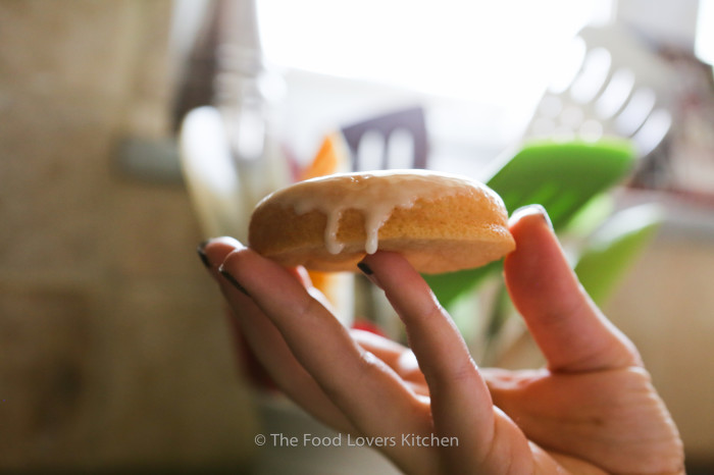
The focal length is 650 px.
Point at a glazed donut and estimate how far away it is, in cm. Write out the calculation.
Pixel: (383, 221)
Opposite edges: (250, 221), (507, 221)
Span in pixels = 507 - 250 = 257 px
Actual span ~ 7.4 cm
Distance = focal length * actual span / span in pixels = 650 * 7.4 / 257 = 18.7 cm
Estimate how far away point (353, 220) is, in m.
0.18
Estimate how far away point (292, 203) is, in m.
0.19
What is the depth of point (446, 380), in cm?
18.4
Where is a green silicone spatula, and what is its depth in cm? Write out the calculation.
Pixel: (548, 190)
Opposite edges: (429, 283), (615, 139)
Span in pixels = sqrt((615 - 429)**2 + (283 - 139)**2) = 235 px
Actual span ~ 10.0 cm
Distance = focal length * actual span / span in pixels = 650 * 10.0 / 235 = 27.7 cm
